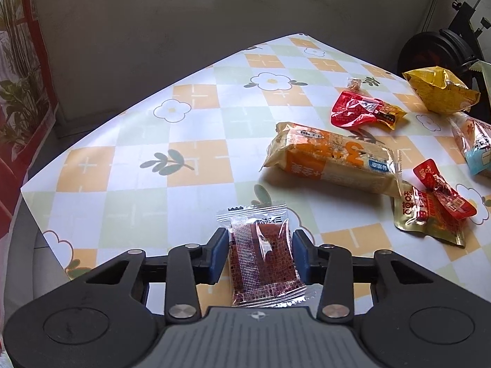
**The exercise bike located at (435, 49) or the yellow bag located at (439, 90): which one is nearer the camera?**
the yellow bag

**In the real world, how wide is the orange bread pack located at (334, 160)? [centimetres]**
4.3 cm

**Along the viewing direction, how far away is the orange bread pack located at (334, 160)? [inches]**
8.1 in

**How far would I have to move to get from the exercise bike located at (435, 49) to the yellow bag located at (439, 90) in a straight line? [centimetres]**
99.0 cm

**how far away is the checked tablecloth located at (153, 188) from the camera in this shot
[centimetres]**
20.3 cm

